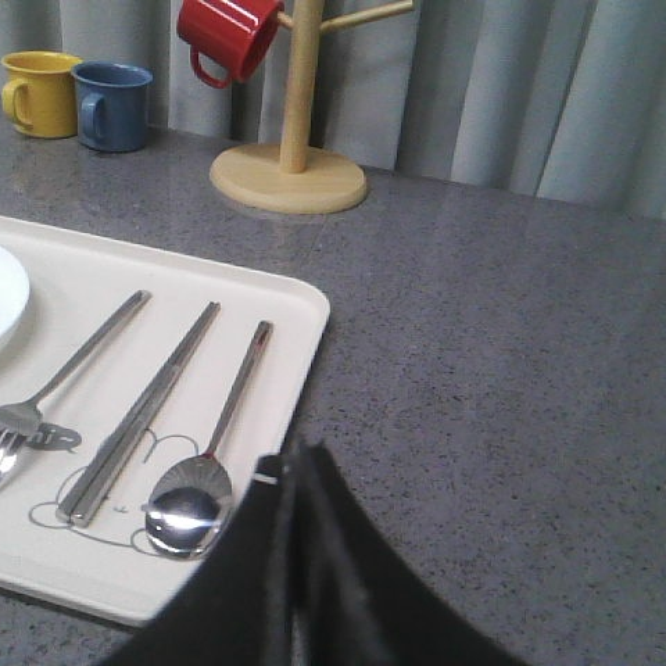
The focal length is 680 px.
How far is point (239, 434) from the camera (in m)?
0.354
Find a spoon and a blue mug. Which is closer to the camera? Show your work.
Spoon: at (188, 509), depth: about 30.2 cm
Blue mug: at (111, 89), depth: about 62.8 cm
Comparison: 30.2 < 62.8
Closer: spoon
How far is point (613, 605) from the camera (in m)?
0.291
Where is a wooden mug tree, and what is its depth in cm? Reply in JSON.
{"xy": [290, 176], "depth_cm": 62.9}
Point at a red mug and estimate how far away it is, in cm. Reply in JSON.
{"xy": [228, 31], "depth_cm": 55.7}
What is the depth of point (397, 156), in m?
0.705
